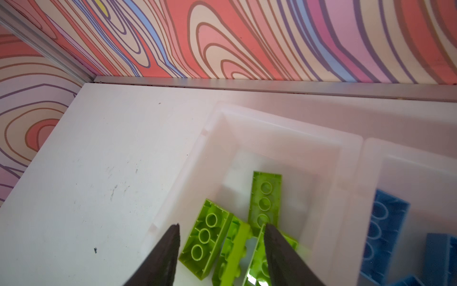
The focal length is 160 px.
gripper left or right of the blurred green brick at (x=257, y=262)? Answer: left
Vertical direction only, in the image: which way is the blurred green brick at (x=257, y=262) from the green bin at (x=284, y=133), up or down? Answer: down
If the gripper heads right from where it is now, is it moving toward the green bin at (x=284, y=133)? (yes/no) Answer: yes
